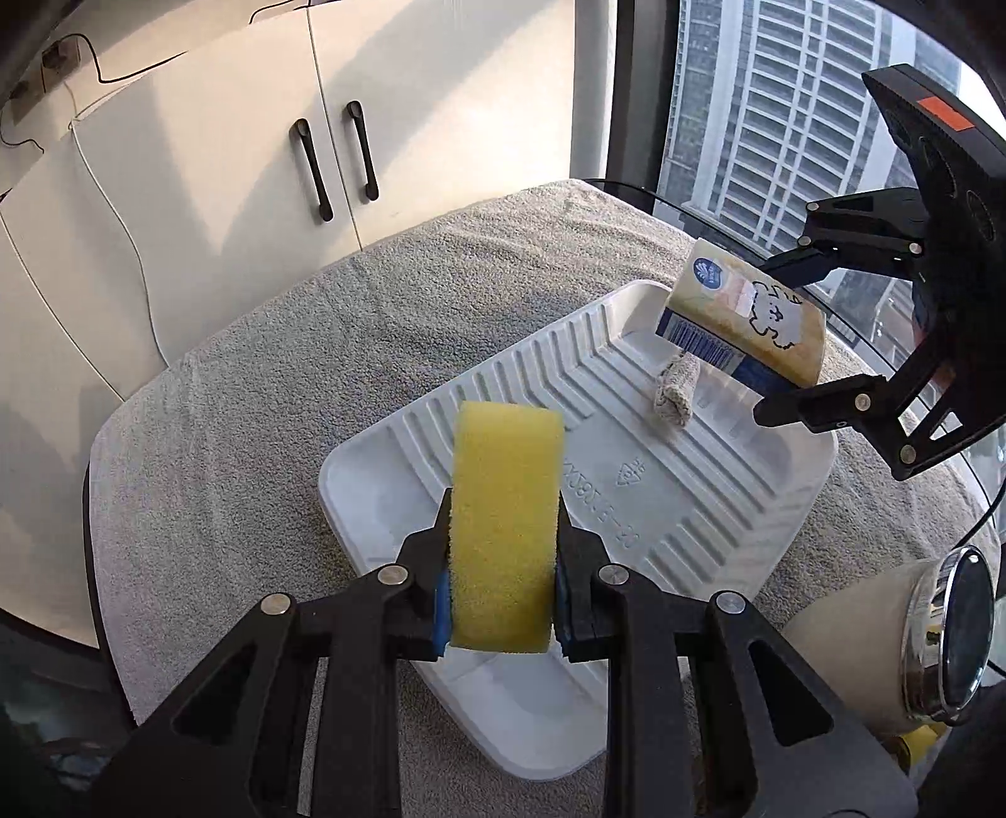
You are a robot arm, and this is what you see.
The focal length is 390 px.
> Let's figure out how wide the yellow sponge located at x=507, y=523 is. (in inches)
1.0 in
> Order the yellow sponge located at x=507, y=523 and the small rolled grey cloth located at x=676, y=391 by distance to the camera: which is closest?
the yellow sponge
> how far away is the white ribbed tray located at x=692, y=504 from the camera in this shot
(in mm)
198 mm
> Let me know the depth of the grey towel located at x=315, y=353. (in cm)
26.8 cm
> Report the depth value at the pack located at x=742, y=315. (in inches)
5.4 in
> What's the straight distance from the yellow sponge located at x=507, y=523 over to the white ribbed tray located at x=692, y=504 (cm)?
15.6 cm
